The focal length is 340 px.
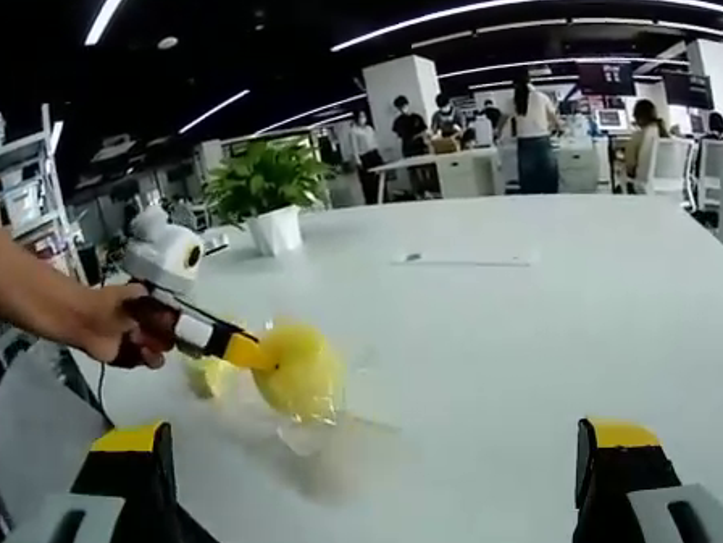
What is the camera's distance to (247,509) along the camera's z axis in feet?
0.730

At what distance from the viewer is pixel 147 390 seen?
424 mm

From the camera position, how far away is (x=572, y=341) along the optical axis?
0.331 meters

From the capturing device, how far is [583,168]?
93.94 inches

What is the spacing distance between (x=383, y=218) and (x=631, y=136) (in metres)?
2.091

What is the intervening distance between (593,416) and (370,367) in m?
0.252

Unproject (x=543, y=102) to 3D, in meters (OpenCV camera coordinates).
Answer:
(1.421, -1.350, 2.180)

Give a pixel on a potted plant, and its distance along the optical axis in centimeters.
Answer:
[263,183], 85.5 centimeters

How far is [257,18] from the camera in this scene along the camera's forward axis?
104.66 inches

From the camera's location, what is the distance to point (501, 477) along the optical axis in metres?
0.208

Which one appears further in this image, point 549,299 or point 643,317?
point 549,299

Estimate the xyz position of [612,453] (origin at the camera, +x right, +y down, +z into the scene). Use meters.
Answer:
(0.069, 0.050, 0.065)

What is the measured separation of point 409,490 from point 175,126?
6.288m

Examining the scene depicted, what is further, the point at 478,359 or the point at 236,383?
the point at 236,383

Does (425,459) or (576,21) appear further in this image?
(576,21)

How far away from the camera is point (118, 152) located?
4449 mm

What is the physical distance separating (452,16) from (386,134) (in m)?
2.235

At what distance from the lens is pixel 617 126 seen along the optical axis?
223.5 cm
